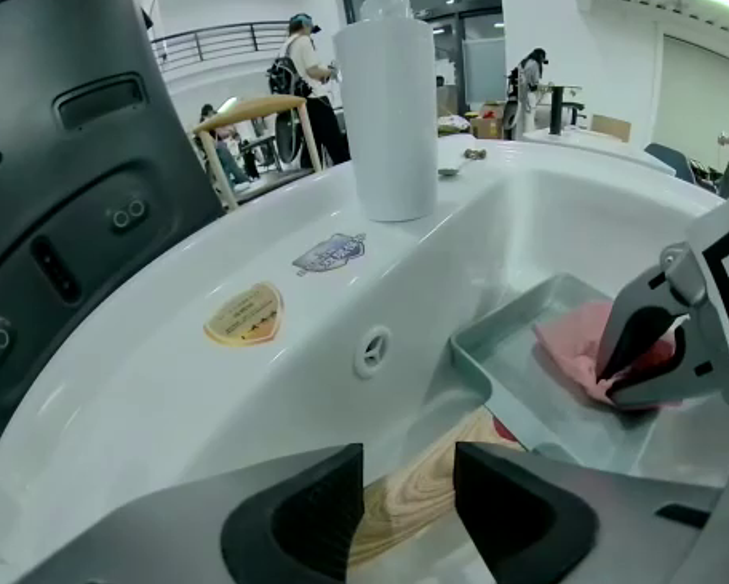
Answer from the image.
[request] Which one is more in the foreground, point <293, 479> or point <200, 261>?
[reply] point <293, 479>
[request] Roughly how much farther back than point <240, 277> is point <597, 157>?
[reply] 75 mm
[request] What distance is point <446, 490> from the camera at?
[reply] 90 mm
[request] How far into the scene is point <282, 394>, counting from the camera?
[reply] 87 mm
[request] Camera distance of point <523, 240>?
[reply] 270 mm
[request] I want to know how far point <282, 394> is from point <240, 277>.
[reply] 79 mm
